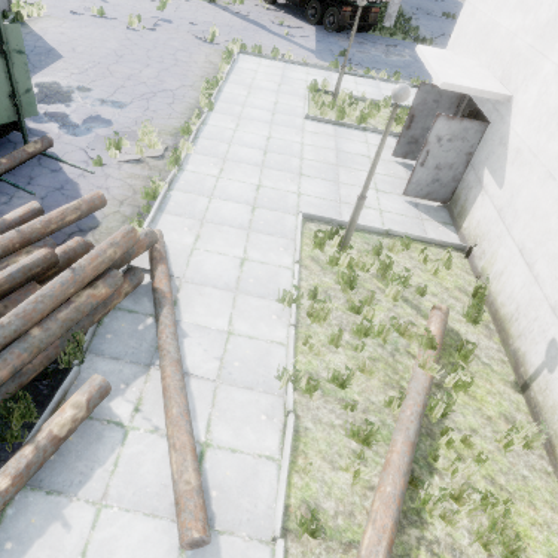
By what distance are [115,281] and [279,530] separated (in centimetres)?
409

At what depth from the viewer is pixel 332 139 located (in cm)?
1466

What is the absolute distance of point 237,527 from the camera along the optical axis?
18.1ft

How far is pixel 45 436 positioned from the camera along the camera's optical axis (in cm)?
529

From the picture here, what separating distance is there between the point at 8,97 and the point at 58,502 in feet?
29.1

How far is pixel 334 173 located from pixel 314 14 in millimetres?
18001

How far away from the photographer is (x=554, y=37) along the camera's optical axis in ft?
30.5

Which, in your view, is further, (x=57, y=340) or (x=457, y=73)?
(x=457, y=73)

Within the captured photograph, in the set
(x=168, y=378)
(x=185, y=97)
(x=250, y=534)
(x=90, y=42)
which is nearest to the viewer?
(x=250, y=534)

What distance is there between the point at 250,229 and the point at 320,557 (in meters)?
6.24

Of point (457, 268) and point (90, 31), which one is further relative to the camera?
point (90, 31)

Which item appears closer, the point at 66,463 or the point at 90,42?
the point at 66,463

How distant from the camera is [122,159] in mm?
11097

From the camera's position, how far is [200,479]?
554 cm

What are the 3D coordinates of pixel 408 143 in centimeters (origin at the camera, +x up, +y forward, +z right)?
(391, 1399, 363)

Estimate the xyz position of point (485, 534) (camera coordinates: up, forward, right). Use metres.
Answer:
(-2.97, 5.99, 2.37)

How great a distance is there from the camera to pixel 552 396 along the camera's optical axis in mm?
7481

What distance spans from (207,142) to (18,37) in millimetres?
5102

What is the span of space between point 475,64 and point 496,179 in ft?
11.7

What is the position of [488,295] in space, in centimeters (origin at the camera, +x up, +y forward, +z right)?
(-29, 978, 401)

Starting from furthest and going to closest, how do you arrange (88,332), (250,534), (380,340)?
(380,340) → (88,332) → (250,534)

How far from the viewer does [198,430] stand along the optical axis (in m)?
6.29

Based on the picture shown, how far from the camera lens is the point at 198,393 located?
22.0 feet
